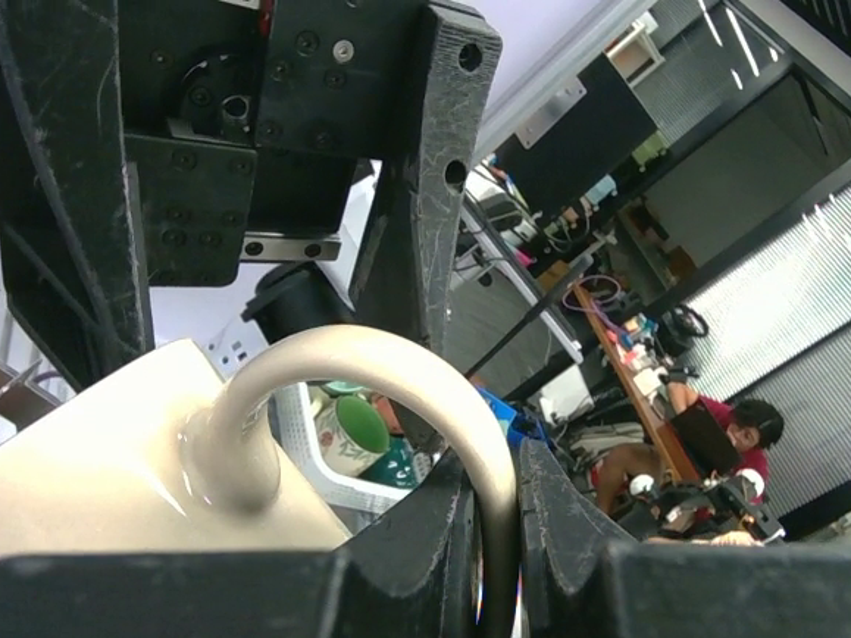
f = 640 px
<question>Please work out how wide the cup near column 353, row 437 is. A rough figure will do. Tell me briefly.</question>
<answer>I'd put it at 4 in.</answer>
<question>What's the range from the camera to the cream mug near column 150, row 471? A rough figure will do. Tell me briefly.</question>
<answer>About 4 in from the camera.</answer>
